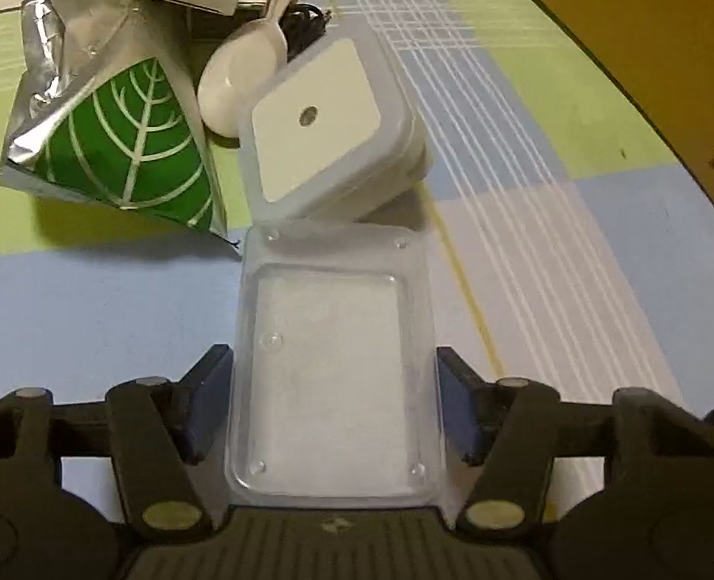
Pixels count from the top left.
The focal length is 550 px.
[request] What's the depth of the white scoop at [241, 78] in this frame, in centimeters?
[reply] 20.3 cm
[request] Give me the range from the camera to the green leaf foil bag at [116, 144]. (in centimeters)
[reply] 16.1 cm
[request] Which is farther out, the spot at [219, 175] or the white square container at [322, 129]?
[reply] the spot at [219, 175]
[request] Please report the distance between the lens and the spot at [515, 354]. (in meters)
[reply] 0.188 m
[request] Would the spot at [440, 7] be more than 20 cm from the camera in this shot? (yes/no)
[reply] yes
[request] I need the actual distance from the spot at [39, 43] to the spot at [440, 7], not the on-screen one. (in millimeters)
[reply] 216 mm
